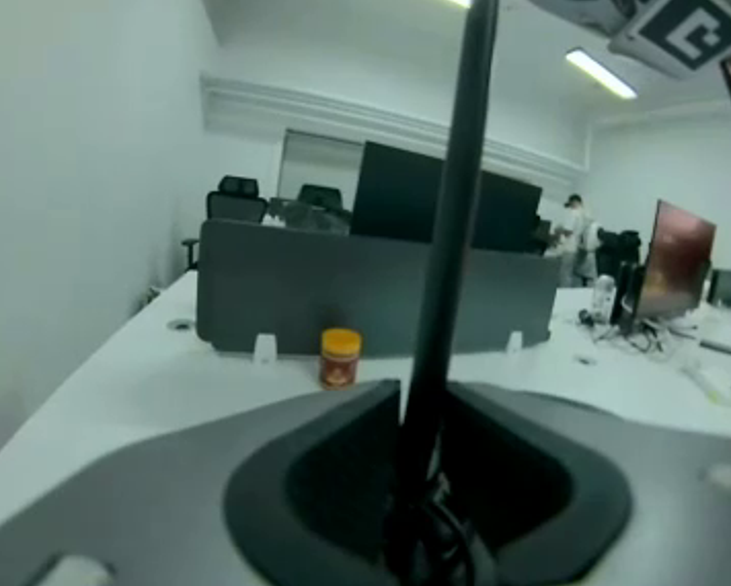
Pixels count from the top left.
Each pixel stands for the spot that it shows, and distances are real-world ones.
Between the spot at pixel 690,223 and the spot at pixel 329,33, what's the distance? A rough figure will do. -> I get 3.7 metres.
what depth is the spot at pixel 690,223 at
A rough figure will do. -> It's 0.7 metres away.
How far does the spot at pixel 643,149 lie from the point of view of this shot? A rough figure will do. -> I'd say 2.9 metres.
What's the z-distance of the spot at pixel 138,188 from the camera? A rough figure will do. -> Close to 1.8 metres.
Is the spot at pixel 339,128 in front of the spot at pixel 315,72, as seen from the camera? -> No.
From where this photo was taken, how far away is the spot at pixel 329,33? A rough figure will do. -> 2.7 metres, roughly.
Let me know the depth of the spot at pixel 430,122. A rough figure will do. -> I'd say 2.9 metres.
